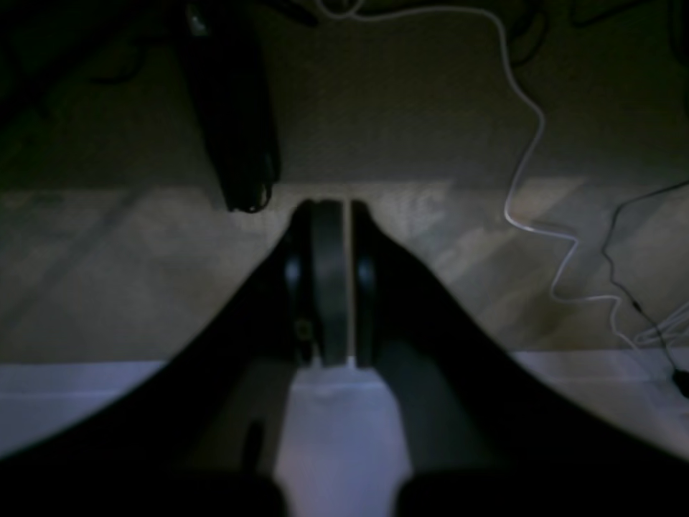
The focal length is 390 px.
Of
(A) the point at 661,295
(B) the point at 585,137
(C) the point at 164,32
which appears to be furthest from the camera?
(A) the point at 661,295

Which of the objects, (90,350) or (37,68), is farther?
(90,350)

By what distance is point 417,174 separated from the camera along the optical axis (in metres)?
0.742

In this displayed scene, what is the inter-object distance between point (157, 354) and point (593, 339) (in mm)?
1290

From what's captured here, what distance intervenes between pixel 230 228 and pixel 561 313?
2.964 ft

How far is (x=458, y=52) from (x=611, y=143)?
14.01 inches

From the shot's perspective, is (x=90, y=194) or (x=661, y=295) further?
(x=661, y=295)

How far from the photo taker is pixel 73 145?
2.186ft

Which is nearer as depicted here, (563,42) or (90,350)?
(563,42)

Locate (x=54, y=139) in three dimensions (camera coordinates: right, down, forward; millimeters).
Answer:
(-488, -200, 658)

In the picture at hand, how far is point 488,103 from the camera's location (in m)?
0.651

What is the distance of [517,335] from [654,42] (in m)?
0.784

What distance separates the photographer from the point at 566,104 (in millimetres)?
662

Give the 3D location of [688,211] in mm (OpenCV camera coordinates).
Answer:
(750, -102, 850)

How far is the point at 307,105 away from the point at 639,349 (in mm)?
1298

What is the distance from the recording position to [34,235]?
0.796m

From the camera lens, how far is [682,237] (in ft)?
2.962

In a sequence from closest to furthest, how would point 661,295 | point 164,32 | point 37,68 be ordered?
point 37,68 < point 164,32 < point 661,295

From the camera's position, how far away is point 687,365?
124.3cm

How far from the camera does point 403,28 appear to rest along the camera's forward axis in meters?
0.564

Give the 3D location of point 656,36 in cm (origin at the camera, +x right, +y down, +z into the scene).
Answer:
(47.6, -33.9, 59.4)

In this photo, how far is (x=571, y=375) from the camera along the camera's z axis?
121.9cm

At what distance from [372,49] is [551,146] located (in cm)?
37.7
